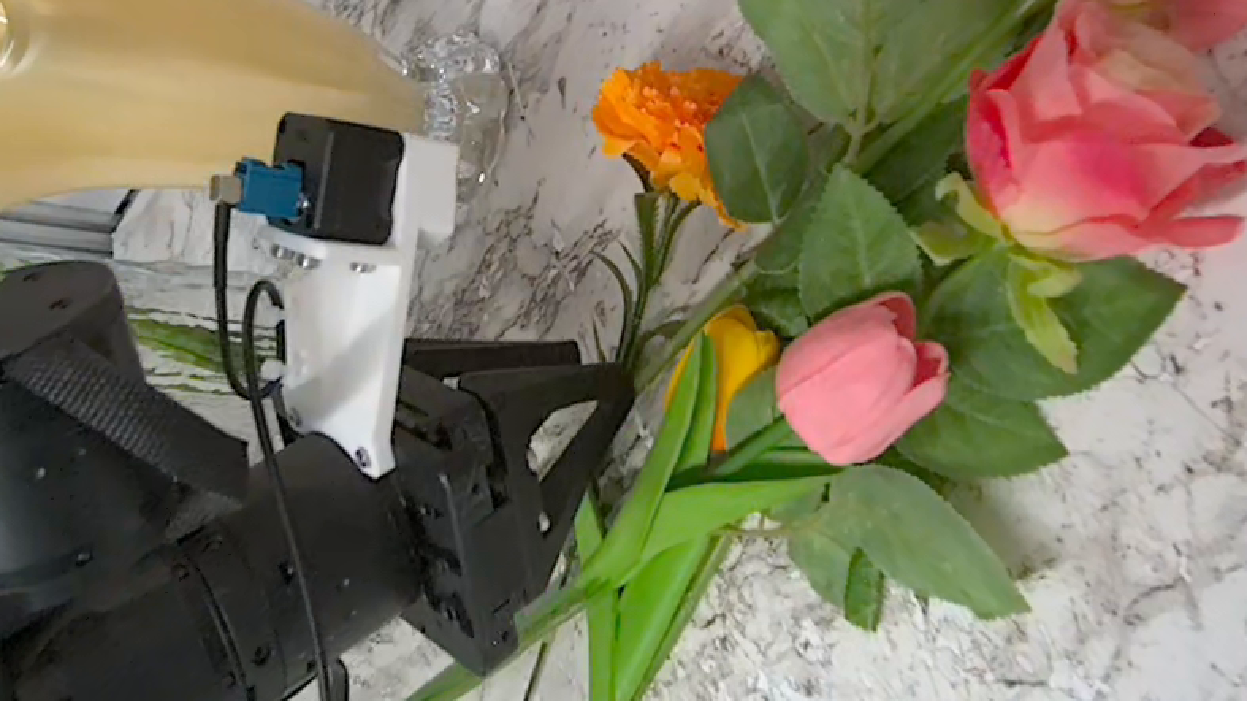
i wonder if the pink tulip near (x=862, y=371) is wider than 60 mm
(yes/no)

no

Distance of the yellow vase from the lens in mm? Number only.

367

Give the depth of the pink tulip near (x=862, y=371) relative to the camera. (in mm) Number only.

277

